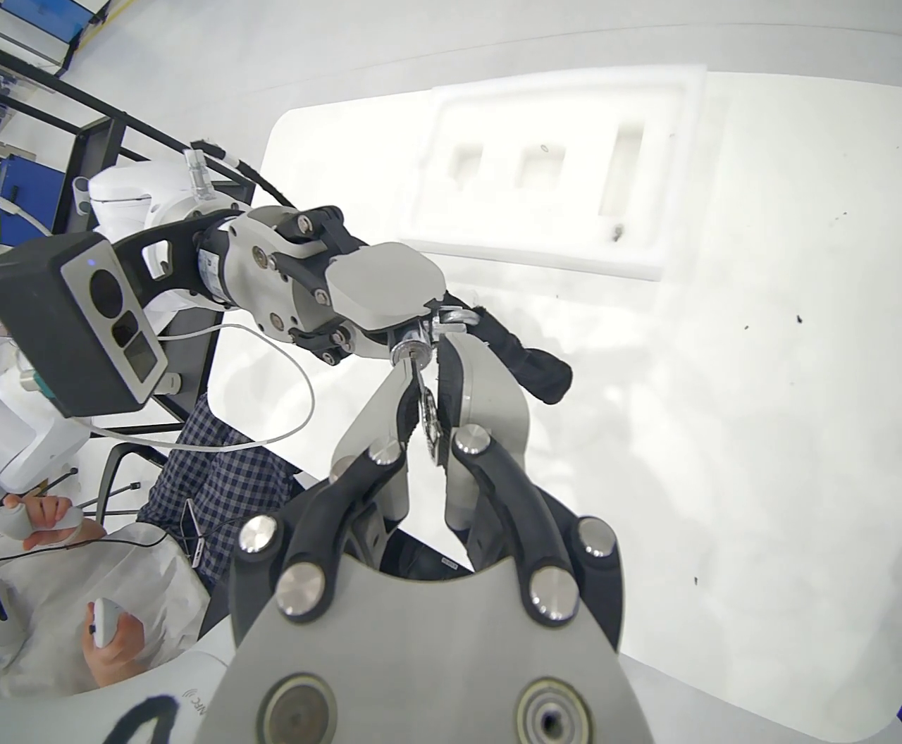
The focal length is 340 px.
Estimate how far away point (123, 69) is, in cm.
259.9
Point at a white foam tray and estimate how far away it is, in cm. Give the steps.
Location: (565, 169)
Endpoints: (536, 264), (561, 71)
Size in the image = sqrt((561 - 536)^2 + (264 - 71)^2) = 195 px
True size ≈ 21.7 cm
Depth = focal length * true size / size in the image = 340 * 21.7 / 195 = 37.8 cm
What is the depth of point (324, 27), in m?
1.497
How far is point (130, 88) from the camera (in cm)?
247.2
